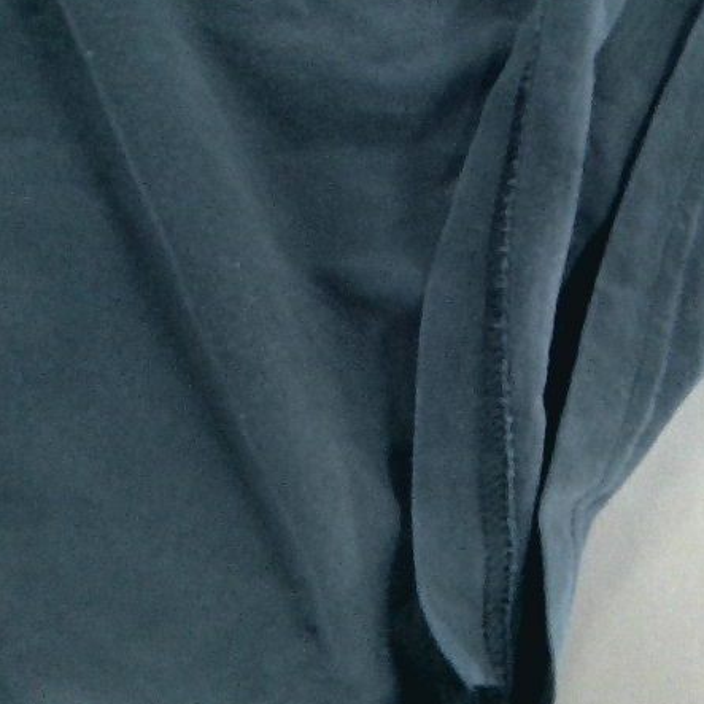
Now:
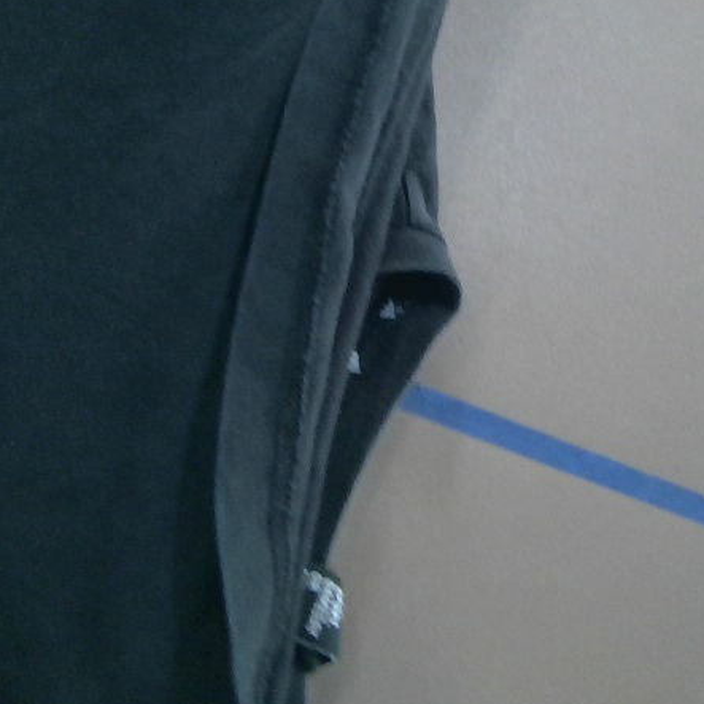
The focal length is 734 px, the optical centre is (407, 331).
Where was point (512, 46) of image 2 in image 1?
out of view
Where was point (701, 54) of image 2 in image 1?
out of view
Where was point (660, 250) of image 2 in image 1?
out of view
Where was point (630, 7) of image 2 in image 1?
out of view
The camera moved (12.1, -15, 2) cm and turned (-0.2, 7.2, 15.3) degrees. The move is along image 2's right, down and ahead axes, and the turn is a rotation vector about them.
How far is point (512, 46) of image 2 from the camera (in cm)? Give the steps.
Same point in image 1: out of view, so can't triangulate
Depth by eye ≈ 27.1 cm
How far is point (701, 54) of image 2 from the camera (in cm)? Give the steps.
Same point in image 1: out of view, so can't triangulate
Depth by eye ≈ 29.9 cm
